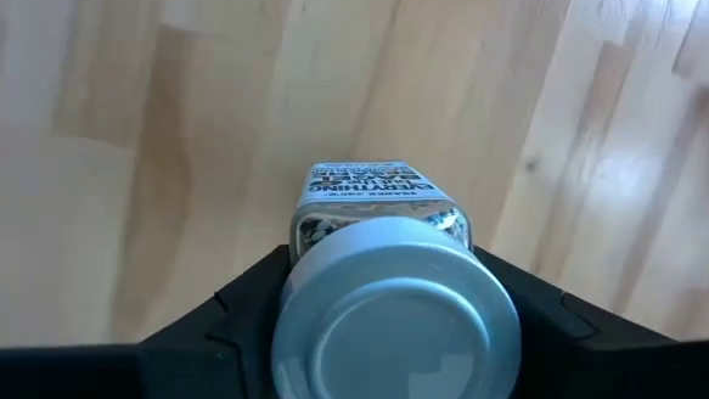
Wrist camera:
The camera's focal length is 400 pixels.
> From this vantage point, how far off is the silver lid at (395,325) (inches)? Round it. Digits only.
3
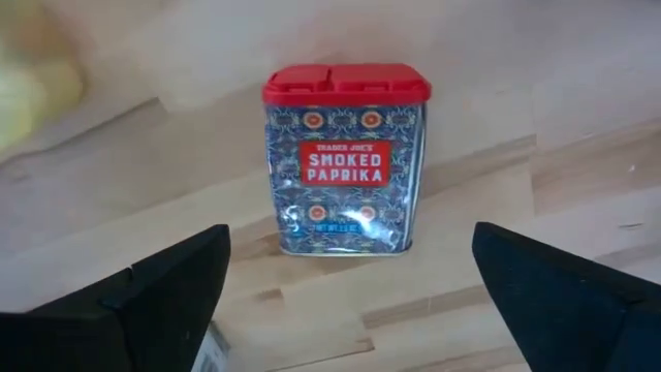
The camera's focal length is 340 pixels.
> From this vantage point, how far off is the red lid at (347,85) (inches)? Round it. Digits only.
5
